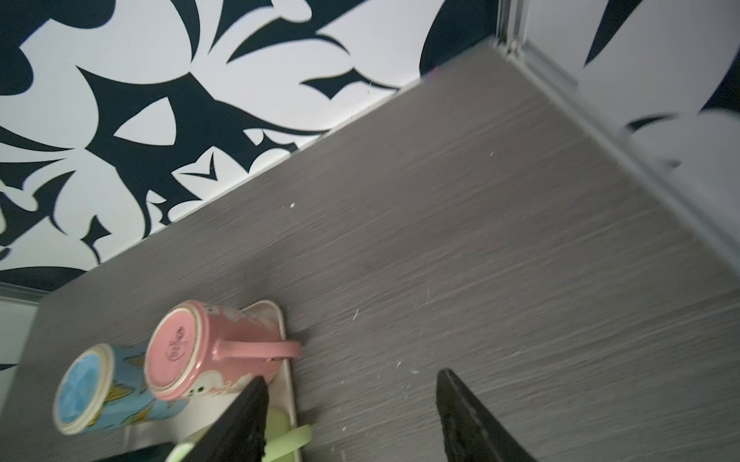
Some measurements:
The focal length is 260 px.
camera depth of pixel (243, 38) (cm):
37
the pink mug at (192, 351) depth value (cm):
24
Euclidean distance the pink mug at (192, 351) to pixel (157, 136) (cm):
38
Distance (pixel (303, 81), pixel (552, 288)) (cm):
45
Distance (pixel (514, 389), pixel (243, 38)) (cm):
52
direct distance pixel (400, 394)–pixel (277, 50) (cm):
47
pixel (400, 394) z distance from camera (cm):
27
